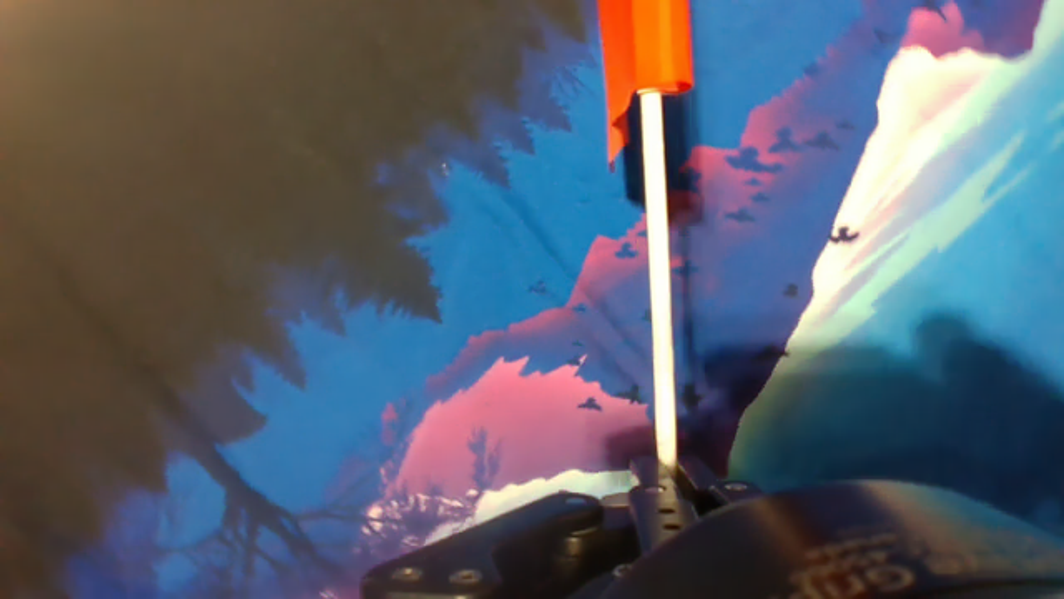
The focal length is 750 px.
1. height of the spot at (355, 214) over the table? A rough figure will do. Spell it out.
zero centimetres
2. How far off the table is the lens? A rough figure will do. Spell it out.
forty-four centimetres
